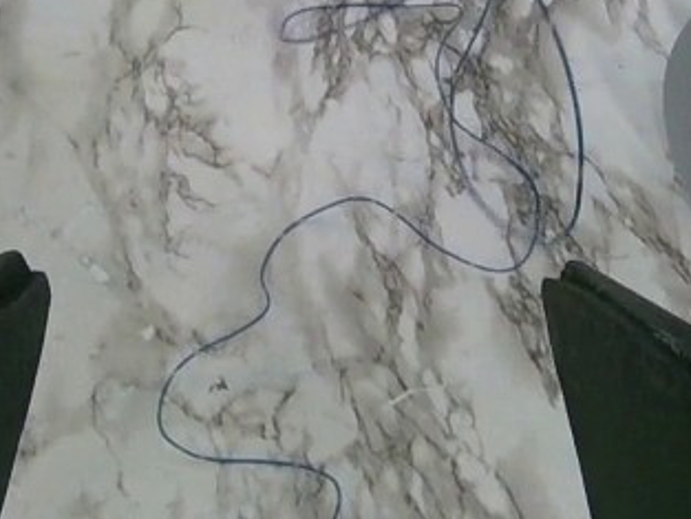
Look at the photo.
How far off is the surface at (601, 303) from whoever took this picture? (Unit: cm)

12.2

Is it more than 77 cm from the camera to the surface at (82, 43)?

no

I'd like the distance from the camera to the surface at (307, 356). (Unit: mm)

451

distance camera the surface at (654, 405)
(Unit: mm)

103

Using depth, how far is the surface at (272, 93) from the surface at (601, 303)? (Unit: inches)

15.7

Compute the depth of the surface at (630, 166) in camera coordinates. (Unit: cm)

50.4

